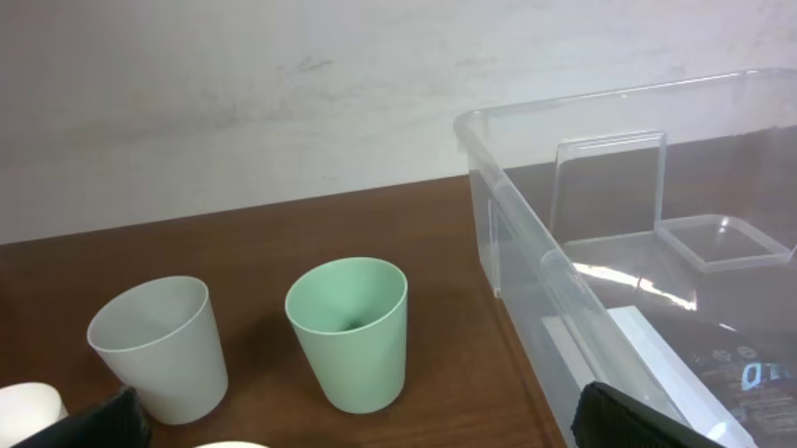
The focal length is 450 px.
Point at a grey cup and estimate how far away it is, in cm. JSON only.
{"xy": [164, 345], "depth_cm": 26.9}
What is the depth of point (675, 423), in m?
0.074
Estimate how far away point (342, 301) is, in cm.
32.6
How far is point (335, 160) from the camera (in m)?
0.614
